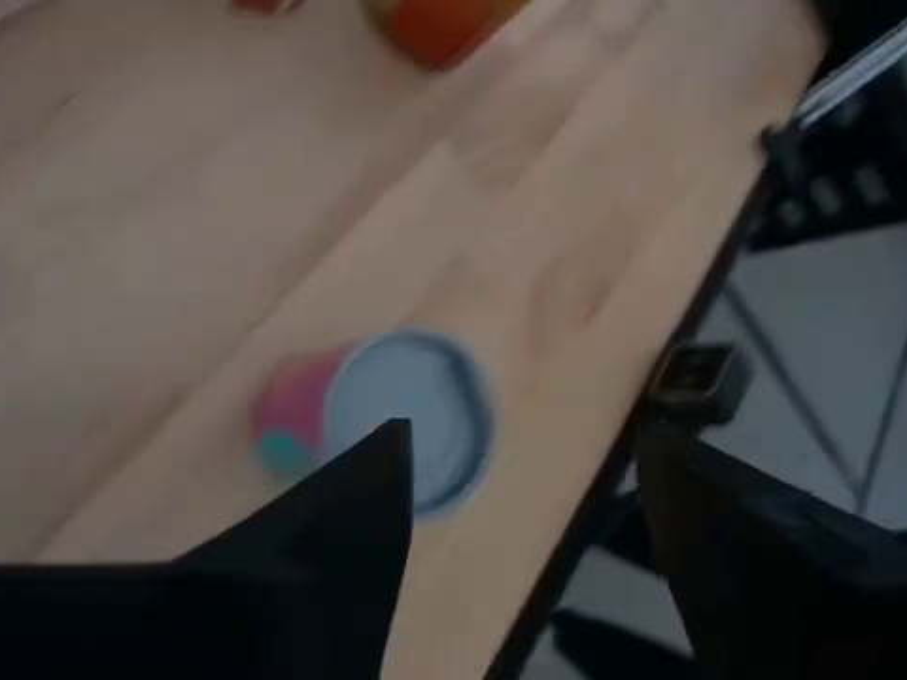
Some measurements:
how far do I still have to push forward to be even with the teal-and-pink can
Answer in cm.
9
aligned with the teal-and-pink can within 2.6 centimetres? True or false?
False
